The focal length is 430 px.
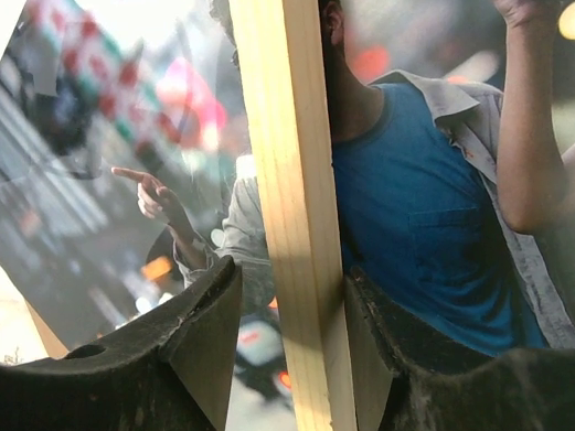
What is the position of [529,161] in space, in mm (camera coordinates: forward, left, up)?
(111, -64, 14)

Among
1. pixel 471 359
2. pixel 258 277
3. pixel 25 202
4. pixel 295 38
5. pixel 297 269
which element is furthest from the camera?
pixel 25 202

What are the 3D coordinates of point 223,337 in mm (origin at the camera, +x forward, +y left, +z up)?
(134, 20, -38)

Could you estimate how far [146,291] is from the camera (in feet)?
0.67

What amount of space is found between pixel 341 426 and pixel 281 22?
0.13 metres

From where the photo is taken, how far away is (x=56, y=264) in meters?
0.23

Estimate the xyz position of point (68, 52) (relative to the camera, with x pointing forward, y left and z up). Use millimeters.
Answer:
(168, 83, 62)

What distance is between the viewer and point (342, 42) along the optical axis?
121 mm

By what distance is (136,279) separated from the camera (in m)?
0.20

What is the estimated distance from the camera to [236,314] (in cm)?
15.6

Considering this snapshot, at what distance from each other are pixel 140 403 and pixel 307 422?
0.10 m

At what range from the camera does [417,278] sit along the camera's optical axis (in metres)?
0.14

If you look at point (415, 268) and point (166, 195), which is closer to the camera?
point (415, 268)

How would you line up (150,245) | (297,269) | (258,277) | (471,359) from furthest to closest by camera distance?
(150,245), (258,277), (297,269), (471,359)

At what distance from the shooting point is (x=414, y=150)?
123mm

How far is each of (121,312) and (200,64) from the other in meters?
0.13

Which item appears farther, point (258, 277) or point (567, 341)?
point (258, 277)

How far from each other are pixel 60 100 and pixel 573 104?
181 mm

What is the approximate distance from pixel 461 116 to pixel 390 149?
0.072 ft

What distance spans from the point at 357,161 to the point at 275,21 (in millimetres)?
48

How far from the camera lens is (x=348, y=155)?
13.3cm

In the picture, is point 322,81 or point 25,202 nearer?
point 322,81

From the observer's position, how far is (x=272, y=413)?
0.647 feet
